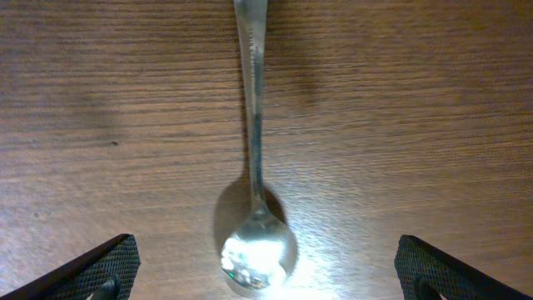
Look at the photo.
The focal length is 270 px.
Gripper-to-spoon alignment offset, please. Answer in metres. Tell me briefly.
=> Just 0.002 m to the left and 0.038 m down.
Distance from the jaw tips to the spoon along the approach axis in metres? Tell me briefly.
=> Still 0.037 m.
